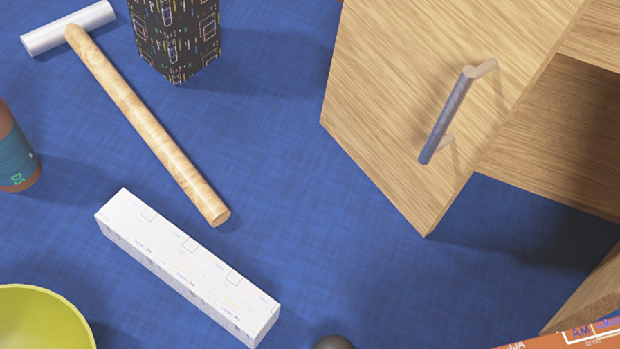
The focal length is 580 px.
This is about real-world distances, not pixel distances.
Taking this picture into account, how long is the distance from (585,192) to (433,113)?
10.82 inches

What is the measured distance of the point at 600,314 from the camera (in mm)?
497

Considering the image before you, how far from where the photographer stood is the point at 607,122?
720mm

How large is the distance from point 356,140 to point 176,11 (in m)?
0.234

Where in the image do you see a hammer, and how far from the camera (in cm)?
(126, 100), 65.0 cm

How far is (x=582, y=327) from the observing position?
0.413 metres

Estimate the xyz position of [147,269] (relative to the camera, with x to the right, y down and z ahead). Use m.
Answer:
(-0.163, 0.096, 0.583)

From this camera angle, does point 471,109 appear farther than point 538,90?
No

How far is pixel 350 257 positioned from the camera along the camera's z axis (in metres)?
0.611

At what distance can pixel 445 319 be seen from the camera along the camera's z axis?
589 mm

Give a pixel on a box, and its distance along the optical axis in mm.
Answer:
(189, 268), 540 mm

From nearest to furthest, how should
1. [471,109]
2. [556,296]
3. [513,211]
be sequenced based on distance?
[471,109]
[556,296]
[513,211]

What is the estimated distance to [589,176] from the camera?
0.677m

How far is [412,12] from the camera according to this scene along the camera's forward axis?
0.458 meters

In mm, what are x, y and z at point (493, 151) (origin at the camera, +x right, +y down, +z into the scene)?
(215, -26, 680)

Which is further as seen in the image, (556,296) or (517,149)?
(517,149)

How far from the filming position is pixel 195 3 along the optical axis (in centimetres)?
62.1

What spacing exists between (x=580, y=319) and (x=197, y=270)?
1.152ft
